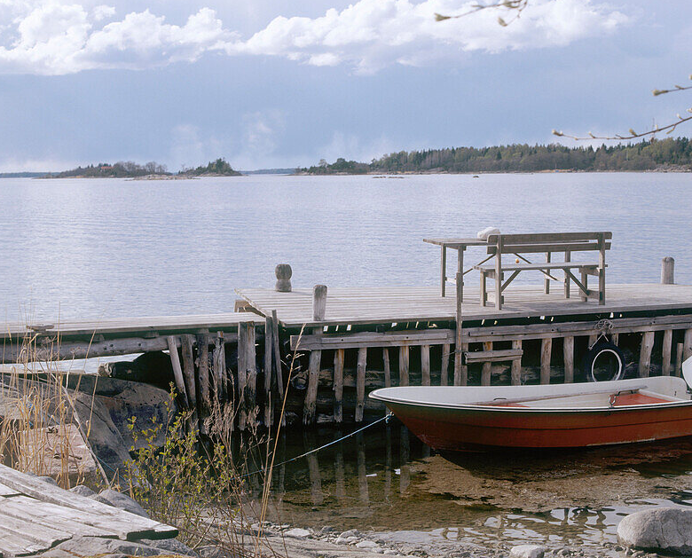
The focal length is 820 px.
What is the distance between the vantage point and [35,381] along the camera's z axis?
8.25 meters

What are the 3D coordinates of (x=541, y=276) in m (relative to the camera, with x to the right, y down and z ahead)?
(6.86, -0.09, 28.77)

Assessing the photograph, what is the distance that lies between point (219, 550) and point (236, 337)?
900 centimetres

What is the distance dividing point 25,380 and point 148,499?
2048 mm

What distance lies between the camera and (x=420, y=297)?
16.6 meters

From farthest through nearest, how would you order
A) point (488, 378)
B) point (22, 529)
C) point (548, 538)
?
point (488, 378) → point (548, 538) → point (22, 529)

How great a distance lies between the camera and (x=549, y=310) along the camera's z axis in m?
15.3

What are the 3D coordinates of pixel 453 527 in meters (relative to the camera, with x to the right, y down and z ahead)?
(1.33, 3.07, 10.11)

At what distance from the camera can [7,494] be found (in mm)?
4685

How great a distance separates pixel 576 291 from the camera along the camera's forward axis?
697 inches

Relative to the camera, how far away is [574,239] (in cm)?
1504

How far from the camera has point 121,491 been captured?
7393mm

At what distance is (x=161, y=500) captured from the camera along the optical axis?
245 inches

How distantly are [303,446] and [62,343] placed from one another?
418cm

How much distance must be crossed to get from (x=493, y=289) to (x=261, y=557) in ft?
45.1

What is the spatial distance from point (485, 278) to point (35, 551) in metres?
12.6

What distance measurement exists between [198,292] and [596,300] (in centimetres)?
1840

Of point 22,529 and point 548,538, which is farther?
point 548,538

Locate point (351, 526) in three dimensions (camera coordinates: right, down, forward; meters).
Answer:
(0.07, 3.08, 10.18)

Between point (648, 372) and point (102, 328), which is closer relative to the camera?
point (102, 328)

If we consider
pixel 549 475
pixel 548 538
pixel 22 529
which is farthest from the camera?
pixel 549 475

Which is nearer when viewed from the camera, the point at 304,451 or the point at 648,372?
the point at 304,451

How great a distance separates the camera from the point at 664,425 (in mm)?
13308
